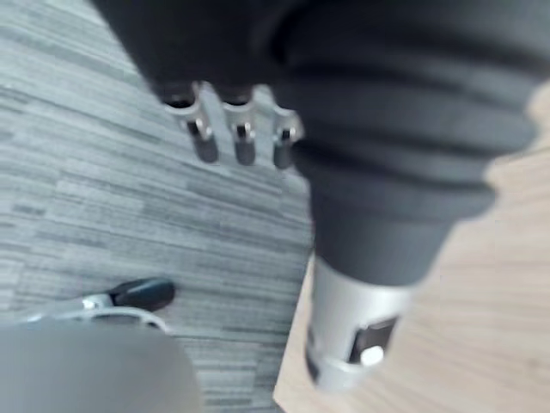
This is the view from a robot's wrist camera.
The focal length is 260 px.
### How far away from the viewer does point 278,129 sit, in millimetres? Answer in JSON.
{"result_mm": 146}

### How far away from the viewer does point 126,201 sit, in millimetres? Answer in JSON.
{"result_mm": 541}

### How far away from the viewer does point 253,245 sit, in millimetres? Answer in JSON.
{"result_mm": 637}

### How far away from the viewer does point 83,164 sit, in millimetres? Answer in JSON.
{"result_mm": 522}

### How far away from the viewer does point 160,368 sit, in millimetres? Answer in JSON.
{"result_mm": 108}

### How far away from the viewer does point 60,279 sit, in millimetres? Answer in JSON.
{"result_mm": 474}

